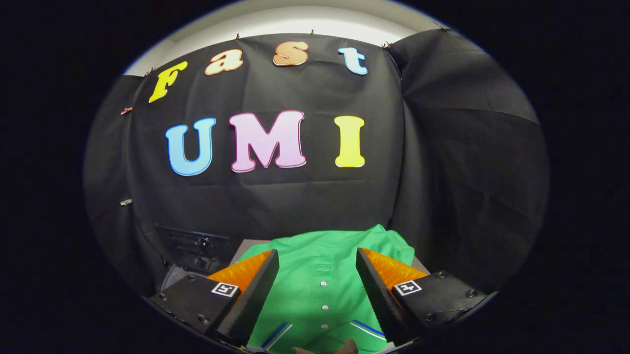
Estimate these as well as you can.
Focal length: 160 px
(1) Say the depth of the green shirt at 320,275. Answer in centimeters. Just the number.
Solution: 20.5
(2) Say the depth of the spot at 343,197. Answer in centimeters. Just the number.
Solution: 81.8
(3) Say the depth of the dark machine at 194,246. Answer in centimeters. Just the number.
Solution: 33.6
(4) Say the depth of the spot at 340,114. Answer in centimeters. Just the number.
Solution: 72.5
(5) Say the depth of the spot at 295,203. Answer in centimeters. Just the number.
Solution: 77.8
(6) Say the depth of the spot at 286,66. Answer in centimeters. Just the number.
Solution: 60.7
